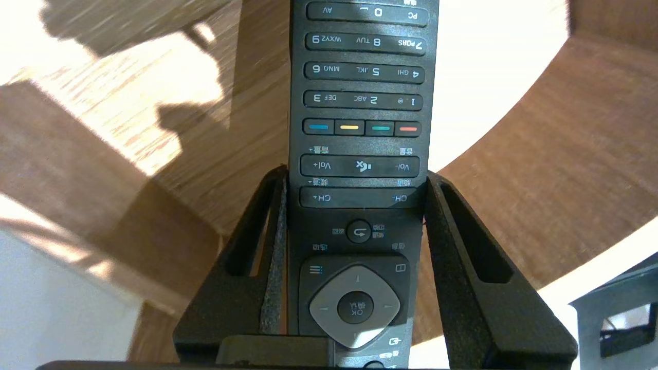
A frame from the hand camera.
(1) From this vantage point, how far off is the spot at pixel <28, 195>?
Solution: Approximately 129 mm
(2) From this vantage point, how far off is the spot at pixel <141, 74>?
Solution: Approximately 164 mm
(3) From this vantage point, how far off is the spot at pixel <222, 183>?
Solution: Approximately 206 mm
